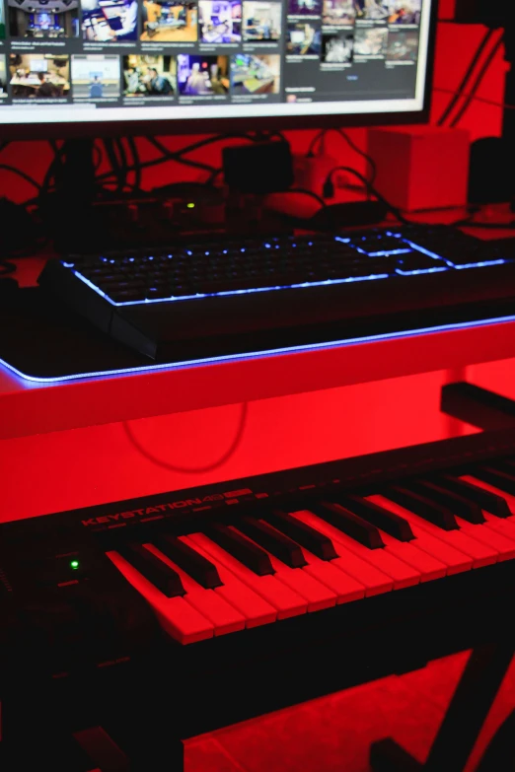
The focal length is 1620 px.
* **the black piano key at 449,500 distance from lens:** 1.4 meters
* **the keyboard key at 446,535 camera range:** 1.3 meters
* **the white piano key at 379,560 z distance from camera:** 1.3 meters
* **distance camera to the spacebar at 251,283:** 1.4 meters
* **the keyboard key at 446,535 distance from the spacebar at 251,283:** 0.3 meters
* **the surface at 414,590 vs the surface at 404,479 nearer:** the surface at 414,590
* **Euclidean the surface at 404,479–the white piano key at 379,560:** 0.2 meters
* **measured depth of the surface at 247,593:** 1.2 meters
